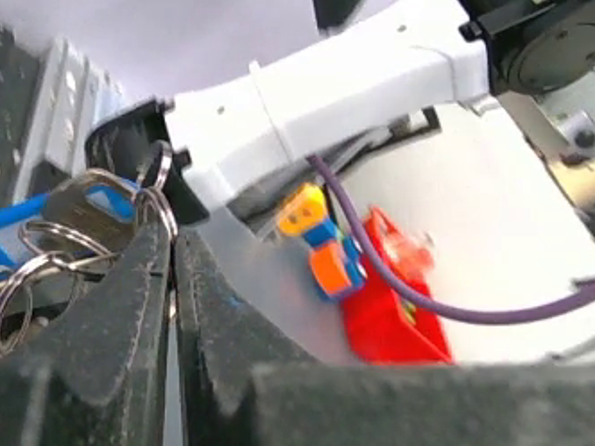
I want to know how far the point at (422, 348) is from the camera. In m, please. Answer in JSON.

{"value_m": 0.888}

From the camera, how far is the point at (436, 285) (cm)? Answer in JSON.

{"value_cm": 285.6}

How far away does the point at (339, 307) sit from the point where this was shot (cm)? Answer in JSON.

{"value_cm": 91.9}

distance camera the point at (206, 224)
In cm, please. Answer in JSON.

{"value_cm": 74.7}

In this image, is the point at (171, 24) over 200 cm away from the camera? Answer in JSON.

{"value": false}

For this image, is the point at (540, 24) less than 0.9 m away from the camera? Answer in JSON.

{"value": true}

